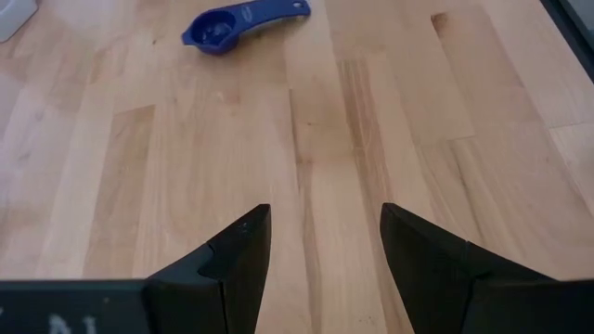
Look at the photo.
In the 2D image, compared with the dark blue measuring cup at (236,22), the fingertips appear lower.
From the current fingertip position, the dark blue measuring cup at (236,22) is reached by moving 72 millimetres left, 90 millimetres up and 222 millimetres forward.
